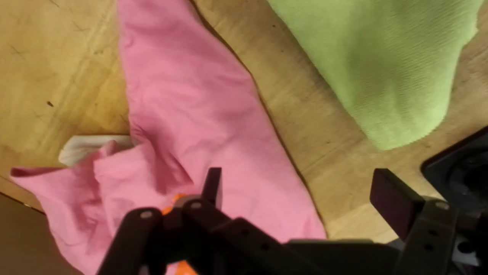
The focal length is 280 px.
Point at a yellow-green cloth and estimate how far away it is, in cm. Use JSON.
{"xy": [392, 60], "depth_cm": 20.2}
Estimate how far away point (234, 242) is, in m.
0.09
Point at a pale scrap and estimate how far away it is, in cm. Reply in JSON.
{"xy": [81, 149], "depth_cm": 29.6}
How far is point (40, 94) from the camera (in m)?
0.27
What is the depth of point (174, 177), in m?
0.28
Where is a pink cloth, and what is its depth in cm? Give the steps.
Pixel: (214, 114)
Opposite edges: (42, 208), (260, 99)
Apparent size = sqrt((260 - 42)^2 + (208 - 99)^2) = 244 px
Real size ≈ 20.7 cm
Distance = focal length * real size / apparent size = 280 * 20.7 / 244 = 23.8 cm
